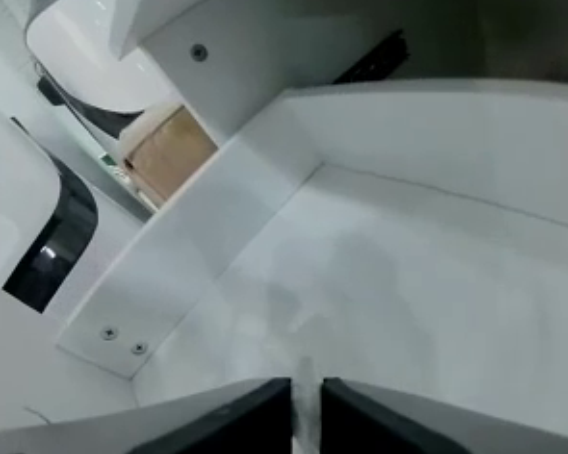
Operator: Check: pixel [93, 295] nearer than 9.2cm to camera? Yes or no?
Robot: No.
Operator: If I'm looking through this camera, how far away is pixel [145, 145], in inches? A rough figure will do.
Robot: 13
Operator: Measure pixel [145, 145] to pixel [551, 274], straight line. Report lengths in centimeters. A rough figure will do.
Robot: 39
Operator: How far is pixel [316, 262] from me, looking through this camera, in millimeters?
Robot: 211
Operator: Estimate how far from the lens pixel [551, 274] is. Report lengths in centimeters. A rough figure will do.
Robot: 11
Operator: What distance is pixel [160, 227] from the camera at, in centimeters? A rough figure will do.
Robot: 22
